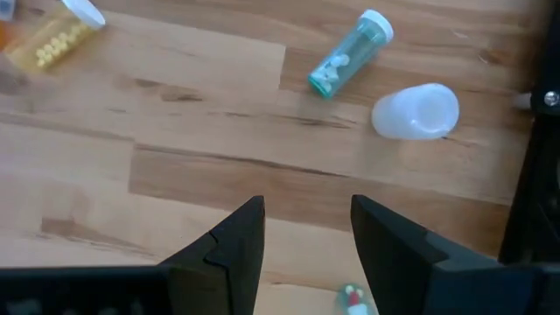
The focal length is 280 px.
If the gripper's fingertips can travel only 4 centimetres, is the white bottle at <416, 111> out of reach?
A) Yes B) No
A

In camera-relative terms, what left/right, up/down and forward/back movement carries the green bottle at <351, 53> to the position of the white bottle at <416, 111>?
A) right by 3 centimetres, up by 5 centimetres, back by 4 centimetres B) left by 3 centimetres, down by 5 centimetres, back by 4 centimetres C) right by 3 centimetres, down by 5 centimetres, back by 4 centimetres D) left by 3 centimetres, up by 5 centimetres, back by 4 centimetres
C

